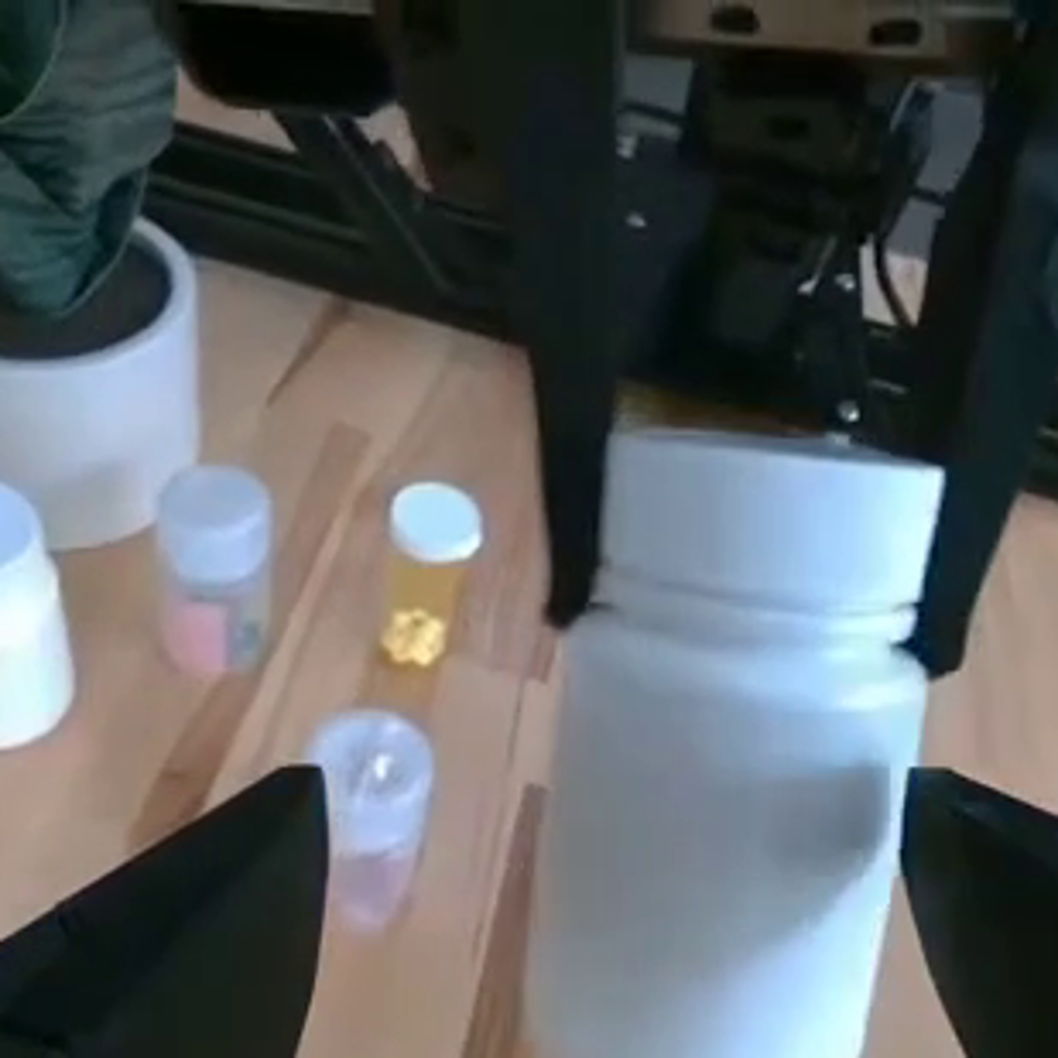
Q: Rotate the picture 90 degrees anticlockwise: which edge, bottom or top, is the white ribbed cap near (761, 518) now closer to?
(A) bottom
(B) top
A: B
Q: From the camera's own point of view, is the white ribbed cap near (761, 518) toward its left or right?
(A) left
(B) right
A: B
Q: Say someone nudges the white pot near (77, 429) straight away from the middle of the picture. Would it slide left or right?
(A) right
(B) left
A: B
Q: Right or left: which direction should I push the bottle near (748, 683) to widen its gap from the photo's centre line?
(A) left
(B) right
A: B
